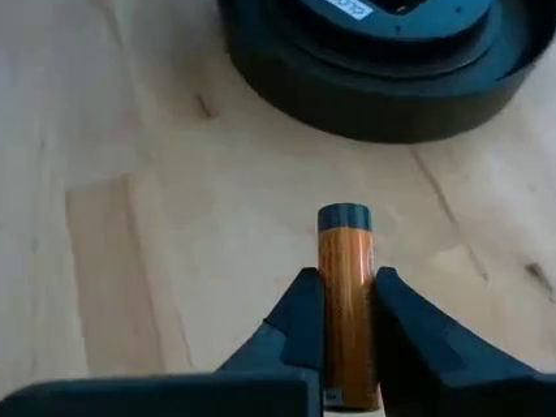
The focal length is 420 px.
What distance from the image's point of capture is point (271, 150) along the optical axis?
226 mm

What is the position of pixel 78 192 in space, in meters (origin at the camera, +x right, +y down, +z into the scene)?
(-0.096, -0.008, 0.214)

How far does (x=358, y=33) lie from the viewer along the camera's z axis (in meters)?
0.217

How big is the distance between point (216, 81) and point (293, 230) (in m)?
0.105

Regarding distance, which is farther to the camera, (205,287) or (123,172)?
(123,172)

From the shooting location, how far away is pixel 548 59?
0.854 feet

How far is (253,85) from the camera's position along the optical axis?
245mm

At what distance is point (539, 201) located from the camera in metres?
0.209

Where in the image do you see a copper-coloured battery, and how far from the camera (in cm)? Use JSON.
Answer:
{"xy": [345, 308], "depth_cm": 9.2}

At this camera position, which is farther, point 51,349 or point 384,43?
point 384,43

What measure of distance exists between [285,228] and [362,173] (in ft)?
0.167

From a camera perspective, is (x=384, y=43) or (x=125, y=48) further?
(x=125, y=48)

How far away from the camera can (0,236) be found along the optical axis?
20.3 cm

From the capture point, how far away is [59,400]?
3.7 centimetres

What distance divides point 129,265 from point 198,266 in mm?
31

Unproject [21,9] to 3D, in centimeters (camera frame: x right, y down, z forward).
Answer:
(-16.0, -12.4, 28.1)

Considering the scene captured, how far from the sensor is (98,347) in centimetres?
17.8

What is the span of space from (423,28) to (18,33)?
0.238 metres
